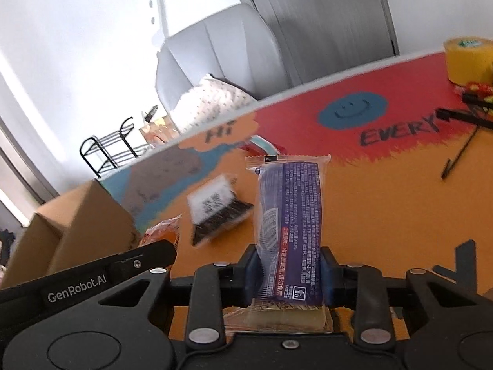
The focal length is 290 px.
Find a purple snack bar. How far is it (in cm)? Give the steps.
Pixel: (289, 238)
Edges: (259, 233), (320, 233)
Size in pixels = 320 − 259 = 61 px
Physical size ≈ 2.8 cm
Depth = focal length × physical size / size in pixels = 290 × 2.8 / 61 = 13.3 cm
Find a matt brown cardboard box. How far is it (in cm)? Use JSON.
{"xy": [82, 226], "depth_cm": 23.1}
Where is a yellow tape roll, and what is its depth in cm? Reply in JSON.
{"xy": [470, 58], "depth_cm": 29.2}
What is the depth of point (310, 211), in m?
0.13
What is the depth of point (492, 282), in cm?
15.5
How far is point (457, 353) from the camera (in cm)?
4.6
